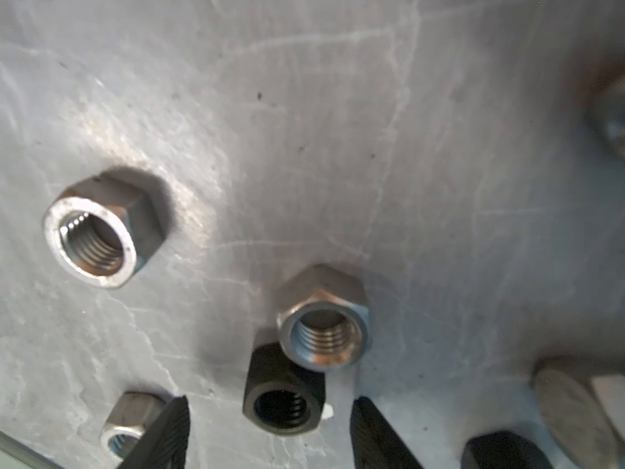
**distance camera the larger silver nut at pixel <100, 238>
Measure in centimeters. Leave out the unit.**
7

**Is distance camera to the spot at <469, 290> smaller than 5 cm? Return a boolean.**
False

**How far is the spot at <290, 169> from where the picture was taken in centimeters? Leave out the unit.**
7

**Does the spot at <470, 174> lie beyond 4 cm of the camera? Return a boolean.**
True

